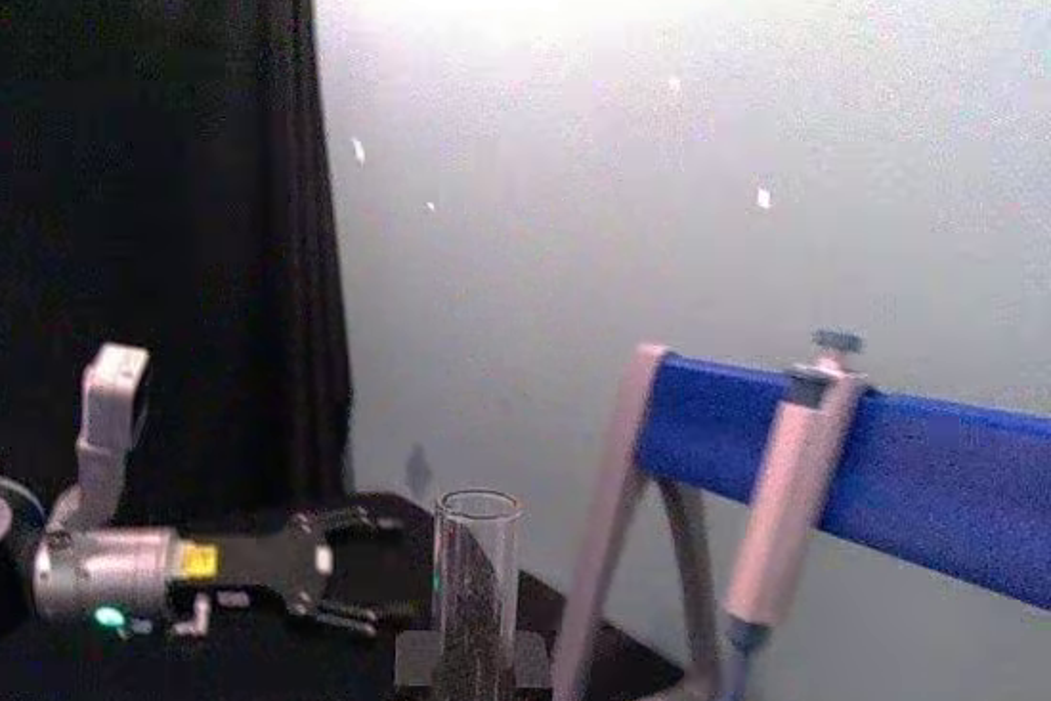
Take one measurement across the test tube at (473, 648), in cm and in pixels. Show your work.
True size: about 1.3 cm
Endpoints: (442, 648), (513, 650)
Apparent size = sqrt((513 - 442)^2 + (650 - 648)^2) = 71 px
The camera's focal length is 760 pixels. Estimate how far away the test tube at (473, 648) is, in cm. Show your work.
Depth = focal length * true size / apparent size = 760 * 1.3 / 71 = 13.9 cm
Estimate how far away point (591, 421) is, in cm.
66.4
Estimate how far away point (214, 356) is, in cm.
105.3
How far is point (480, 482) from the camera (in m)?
0.840
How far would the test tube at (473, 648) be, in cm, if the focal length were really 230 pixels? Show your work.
Depth = focal length * true size / apparent size = 230 * 1.3 / 71 = 4.2 cm
